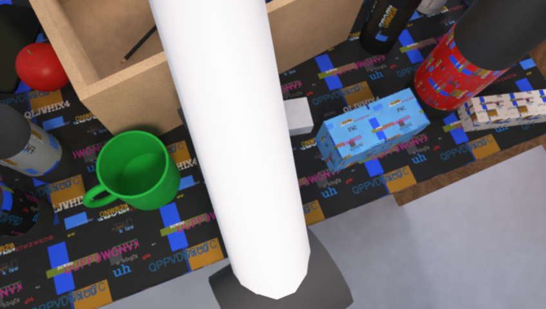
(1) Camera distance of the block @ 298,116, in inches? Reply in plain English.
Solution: Somewhere near 21.9in.
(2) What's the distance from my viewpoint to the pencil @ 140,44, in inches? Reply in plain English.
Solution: About 23.6in from the camera.
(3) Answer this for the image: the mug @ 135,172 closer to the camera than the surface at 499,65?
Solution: no
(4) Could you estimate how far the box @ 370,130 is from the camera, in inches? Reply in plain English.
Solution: Looks like 20.0in.
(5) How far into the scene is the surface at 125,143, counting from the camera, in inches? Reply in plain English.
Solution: 19.4in.
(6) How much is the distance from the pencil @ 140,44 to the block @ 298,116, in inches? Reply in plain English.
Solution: Roughly 11.1in.
